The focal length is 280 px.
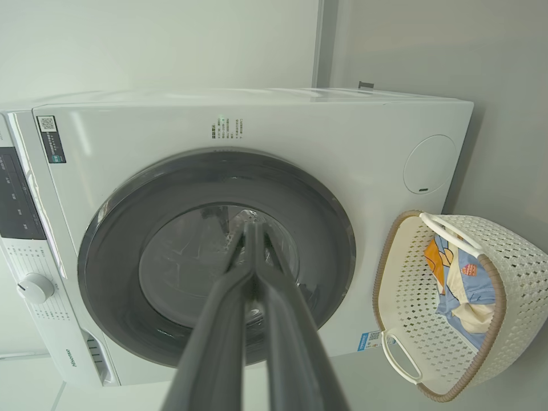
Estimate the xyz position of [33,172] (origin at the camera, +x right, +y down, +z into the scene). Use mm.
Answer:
(-327, -47, 349)

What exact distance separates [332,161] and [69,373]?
0.661m

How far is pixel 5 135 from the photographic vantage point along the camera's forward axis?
326 mm

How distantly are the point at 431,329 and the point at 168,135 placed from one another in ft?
1.979

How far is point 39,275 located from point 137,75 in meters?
0.709

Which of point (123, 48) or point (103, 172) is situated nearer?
point (103, 172)

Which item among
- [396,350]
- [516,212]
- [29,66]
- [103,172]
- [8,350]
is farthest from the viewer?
[8,350]

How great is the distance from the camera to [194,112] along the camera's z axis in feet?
1.236

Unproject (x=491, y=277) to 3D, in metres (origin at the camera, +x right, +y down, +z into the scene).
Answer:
(0.257, 0.085, 0.347)

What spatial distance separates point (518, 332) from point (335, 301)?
0.260 metres

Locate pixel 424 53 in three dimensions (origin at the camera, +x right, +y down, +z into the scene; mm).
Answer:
(306, -309, 619)

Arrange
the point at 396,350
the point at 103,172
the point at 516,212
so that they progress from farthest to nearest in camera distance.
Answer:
the point at 396,350 > the point at 516,212 > the point at 103,172

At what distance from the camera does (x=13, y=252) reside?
1.260 feet

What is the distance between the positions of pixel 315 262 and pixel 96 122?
15.55 inches

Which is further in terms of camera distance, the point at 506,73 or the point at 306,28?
the point at 306,28

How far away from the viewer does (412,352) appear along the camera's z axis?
527mm

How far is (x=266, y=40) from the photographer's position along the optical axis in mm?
933

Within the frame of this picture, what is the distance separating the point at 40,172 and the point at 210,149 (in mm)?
236

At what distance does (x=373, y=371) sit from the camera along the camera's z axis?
0.847 meters

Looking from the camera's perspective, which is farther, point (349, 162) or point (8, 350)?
point (8, 350)

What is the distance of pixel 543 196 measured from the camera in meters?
0.424

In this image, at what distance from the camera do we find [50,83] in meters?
0.829

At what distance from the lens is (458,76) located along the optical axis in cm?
54.7
